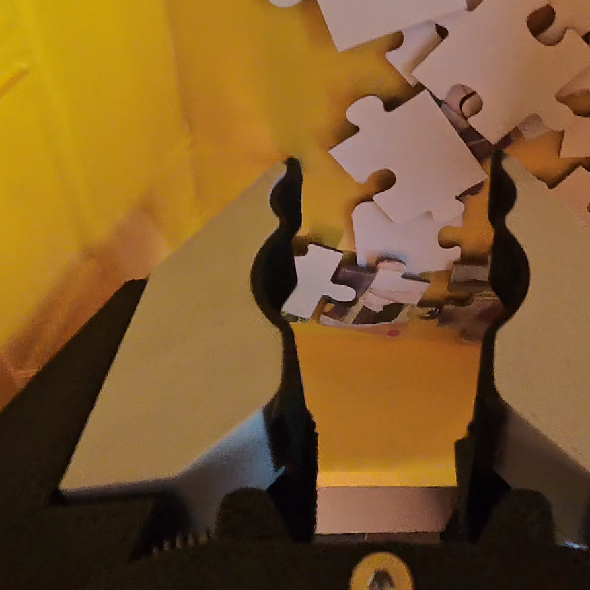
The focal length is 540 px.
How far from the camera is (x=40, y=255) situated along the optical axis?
0.327ft

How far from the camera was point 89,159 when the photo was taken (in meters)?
0.107

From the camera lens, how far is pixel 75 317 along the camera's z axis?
4.56 inches

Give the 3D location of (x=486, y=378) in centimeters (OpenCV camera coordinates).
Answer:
(2.7, 1.1, 7.3)

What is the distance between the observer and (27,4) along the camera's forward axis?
8.2 centimetres

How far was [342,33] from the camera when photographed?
0.119 metres

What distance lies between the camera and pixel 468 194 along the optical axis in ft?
0.500

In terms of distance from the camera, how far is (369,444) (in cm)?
18.8

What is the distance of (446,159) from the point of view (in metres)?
0.142

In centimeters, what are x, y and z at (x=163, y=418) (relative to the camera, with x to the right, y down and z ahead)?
(-1.5, 1.5, 7.8)

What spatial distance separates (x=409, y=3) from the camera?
0.111m
